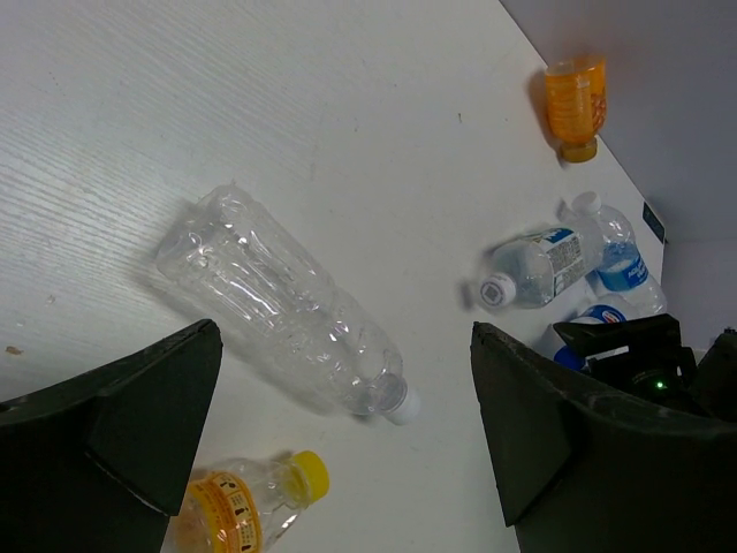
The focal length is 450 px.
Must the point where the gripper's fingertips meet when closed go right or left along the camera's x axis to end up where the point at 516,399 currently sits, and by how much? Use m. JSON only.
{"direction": "right", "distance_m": 0.042}

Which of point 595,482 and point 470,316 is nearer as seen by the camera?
point 595,482

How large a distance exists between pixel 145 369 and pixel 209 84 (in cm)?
24.6

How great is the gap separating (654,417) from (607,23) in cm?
56.7

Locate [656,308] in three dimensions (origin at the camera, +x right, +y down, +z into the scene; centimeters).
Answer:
(41.0, 3.8, 61.7)

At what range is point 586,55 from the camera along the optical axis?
0.53 metres

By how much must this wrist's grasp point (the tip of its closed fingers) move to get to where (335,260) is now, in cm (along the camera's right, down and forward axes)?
(-1.3, -3.2, 20.0)

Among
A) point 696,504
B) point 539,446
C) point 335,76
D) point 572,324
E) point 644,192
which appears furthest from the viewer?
point 644,192

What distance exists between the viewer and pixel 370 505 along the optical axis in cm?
36.1

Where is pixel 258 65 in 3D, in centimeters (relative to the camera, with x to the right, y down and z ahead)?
(-7.1, -15.1, 31.4)

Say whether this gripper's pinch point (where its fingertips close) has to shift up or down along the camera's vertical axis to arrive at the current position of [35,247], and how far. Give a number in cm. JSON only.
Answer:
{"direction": "up", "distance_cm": 3.4}

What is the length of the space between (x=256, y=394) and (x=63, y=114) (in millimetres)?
198

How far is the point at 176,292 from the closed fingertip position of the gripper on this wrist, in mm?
164

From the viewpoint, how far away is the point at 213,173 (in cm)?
29.1

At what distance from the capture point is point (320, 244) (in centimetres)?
34.1

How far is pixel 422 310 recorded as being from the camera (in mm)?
408

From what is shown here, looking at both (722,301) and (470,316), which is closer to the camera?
(470,316)

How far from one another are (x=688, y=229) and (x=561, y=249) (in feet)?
1.81

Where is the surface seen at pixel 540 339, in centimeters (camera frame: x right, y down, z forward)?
(21.5, 6.9, 53.5)

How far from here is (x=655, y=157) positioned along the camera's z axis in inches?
26.32

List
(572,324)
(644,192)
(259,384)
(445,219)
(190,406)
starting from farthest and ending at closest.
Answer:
1. (644,192)
2. (572,324)
3. (445,219)
4. (259,384)
5. (190,406)

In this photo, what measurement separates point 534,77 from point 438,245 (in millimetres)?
285

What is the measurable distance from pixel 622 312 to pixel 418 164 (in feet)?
1.36

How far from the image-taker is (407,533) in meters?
0.39

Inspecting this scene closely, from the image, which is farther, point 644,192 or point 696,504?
point 644,192

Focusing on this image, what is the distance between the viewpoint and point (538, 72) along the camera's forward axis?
1.819 ft

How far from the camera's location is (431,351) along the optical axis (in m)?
0.41
